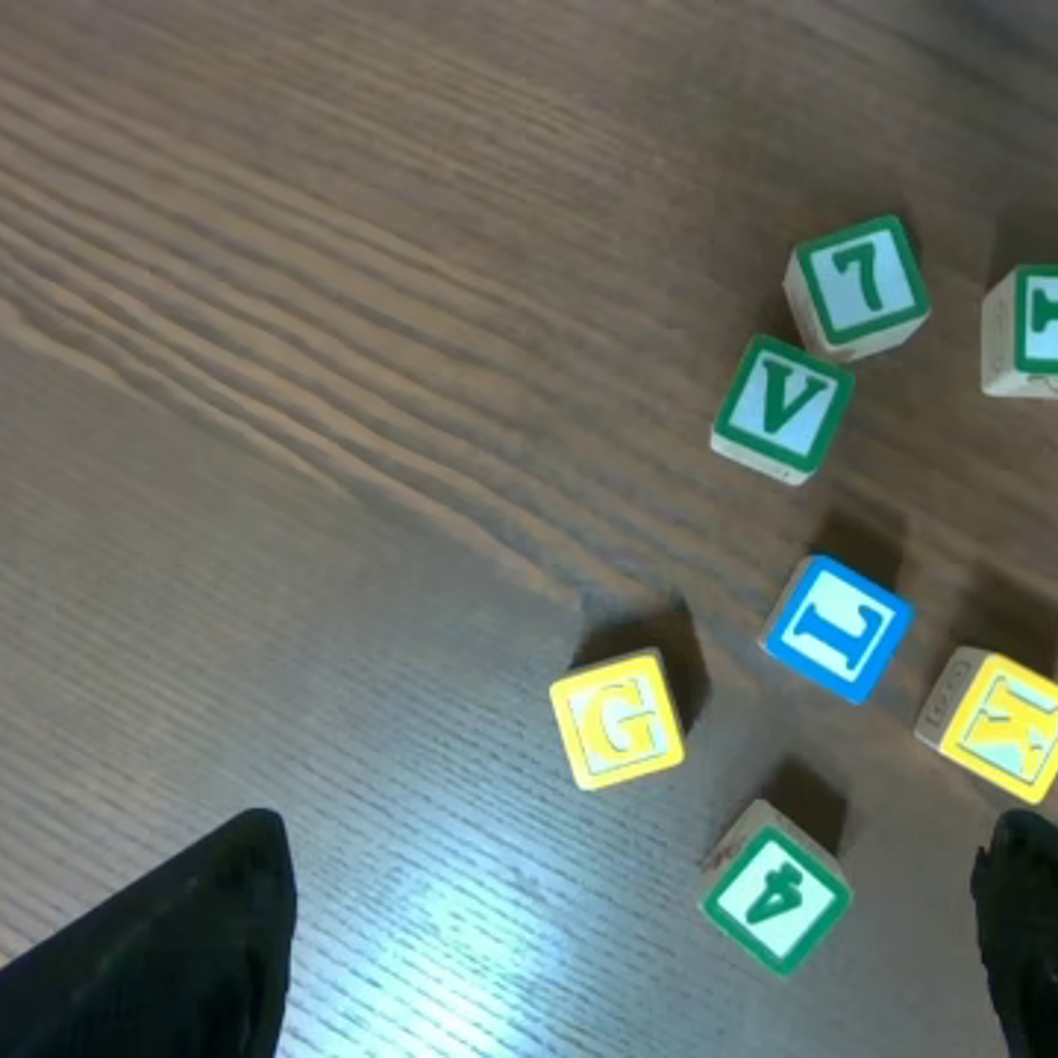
required jaw opening for the yellow-faced cube near <615, 718>:
3.1 cm
sensor-to-yellow-faced cube near <615, 718> distance:
25.5 cm
the green-lettered cube near <1053, 318> range from camera:
25.4 cm
